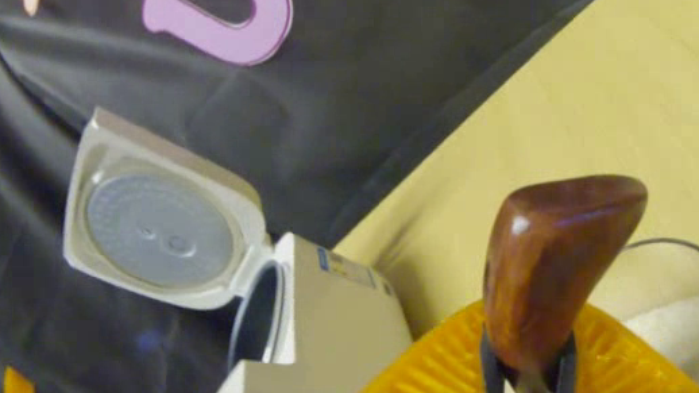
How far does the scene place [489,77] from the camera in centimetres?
64.1

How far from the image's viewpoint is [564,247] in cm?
7.5

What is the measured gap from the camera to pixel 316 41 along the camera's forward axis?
25.18 inches

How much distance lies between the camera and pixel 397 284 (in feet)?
1.872

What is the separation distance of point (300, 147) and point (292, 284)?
457 millimetres

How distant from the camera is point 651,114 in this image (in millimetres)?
288

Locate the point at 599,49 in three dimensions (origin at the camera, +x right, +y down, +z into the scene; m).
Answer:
(0.265, -0.181, 0.387)

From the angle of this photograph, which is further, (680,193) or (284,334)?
(284,334)

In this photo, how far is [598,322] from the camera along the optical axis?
0.356 ft

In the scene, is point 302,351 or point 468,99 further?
point 468,99

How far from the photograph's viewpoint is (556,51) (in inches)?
18.38

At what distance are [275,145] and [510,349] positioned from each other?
28.61 inches

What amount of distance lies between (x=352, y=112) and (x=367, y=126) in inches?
1.51

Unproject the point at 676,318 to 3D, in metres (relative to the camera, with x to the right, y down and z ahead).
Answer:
(0.190, 0.098, 0.206)

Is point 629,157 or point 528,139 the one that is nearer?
point 629,157

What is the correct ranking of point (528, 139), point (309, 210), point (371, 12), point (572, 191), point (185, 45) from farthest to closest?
point (309, 210), point (185, 45), point (371, 12), point (528, 139), point (572, 191)

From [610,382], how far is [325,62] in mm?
657

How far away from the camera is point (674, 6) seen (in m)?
0.299

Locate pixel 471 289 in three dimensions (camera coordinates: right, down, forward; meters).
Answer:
(0.117, 0.109, 0.423)

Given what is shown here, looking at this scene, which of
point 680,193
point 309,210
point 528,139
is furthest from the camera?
point 309,210

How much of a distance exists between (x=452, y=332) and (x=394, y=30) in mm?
591

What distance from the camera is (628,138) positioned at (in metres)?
0.305

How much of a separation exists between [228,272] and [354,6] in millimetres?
447
